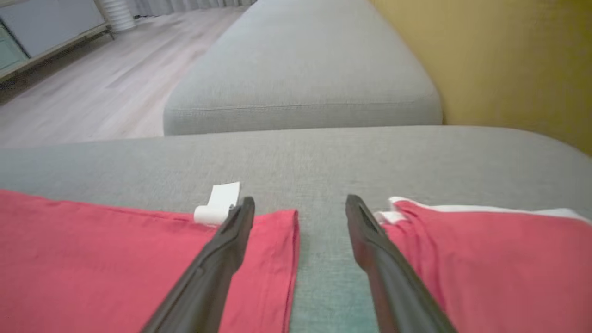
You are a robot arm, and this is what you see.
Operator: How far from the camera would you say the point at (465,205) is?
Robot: 18.5cm
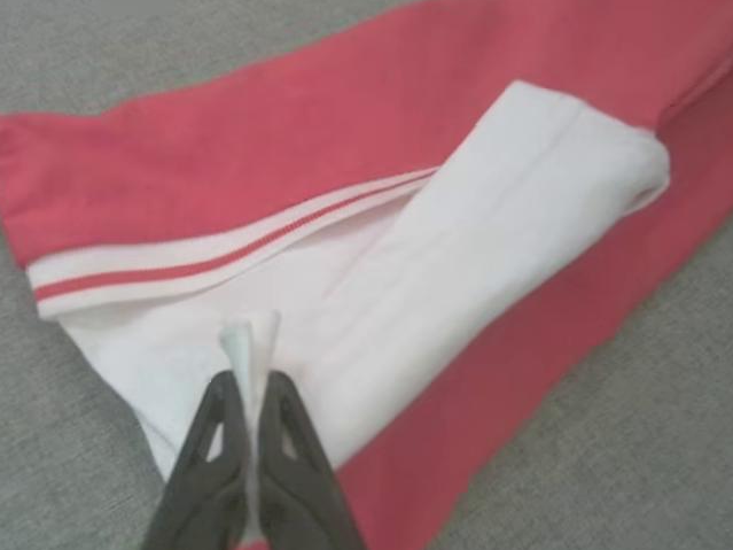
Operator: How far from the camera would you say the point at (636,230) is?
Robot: 20.9cm
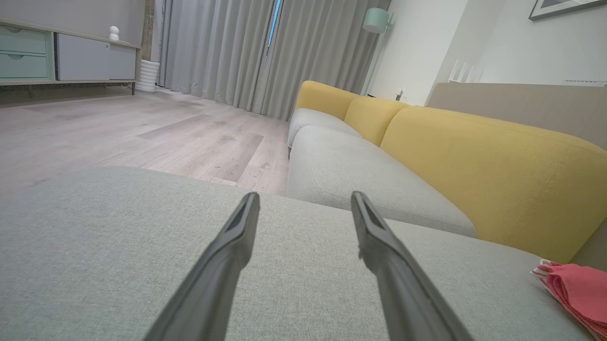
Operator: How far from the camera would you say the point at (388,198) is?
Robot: 66.2cm
